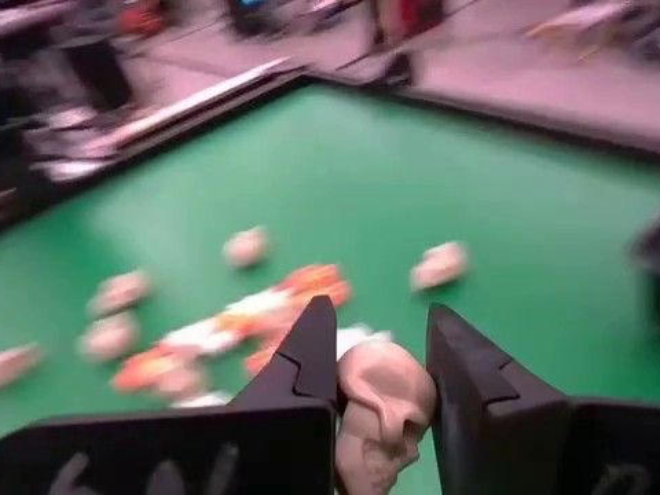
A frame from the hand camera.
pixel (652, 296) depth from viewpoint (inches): 7.8
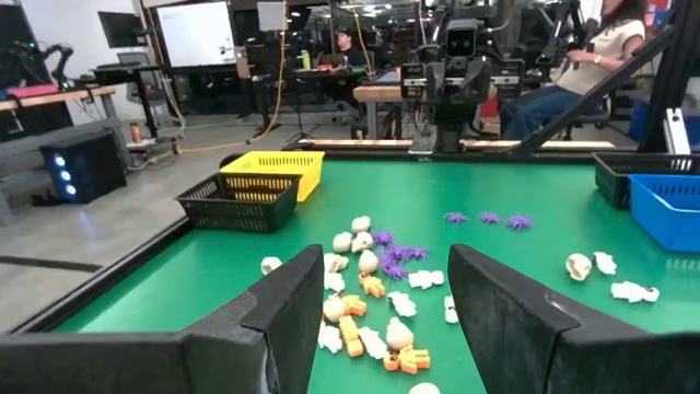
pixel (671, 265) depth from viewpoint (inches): 14.3
